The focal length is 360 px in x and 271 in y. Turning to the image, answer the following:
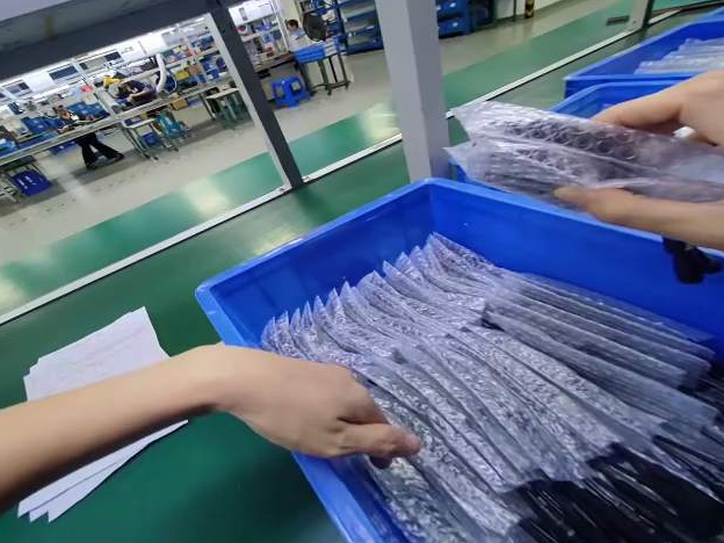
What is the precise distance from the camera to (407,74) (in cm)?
40.4

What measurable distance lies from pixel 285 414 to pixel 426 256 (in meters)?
0.371

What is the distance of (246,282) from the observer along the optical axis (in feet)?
1.362

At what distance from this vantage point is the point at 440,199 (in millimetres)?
492

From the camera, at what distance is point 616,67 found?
0.761 m

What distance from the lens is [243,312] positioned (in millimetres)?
436

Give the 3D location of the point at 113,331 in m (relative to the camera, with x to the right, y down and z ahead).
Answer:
(-0.428, 0.149, 0.573)

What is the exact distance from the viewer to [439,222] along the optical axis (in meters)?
0.535

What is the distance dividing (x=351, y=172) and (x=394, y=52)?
58.6cm

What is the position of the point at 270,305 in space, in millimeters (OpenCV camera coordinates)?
(-116, 58, 467)

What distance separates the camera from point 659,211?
0.683 feet

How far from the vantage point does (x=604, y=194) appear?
21.4 cm

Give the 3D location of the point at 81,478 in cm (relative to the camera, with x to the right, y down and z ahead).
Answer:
(-31.0, 31.2, 38.5)

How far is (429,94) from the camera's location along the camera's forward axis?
0.427 meters

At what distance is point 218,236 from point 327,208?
27.0 centimetres

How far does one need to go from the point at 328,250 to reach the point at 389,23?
0.336m
